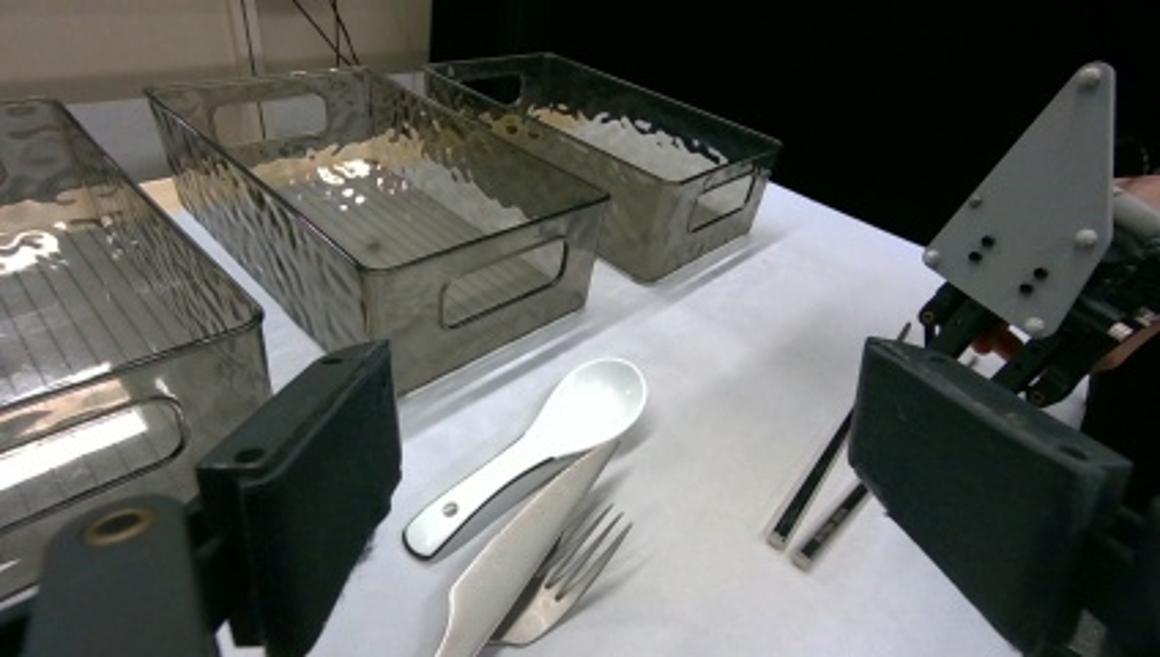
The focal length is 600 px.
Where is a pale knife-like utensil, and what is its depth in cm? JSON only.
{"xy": [493, 581], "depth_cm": 21.2}
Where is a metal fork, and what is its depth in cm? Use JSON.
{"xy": [573, 565], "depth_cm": 23.4}
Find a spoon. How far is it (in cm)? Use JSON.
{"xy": [595, 403], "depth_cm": 29.2}
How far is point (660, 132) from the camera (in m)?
0.530
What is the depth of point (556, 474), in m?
0.271
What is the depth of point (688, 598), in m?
0.231
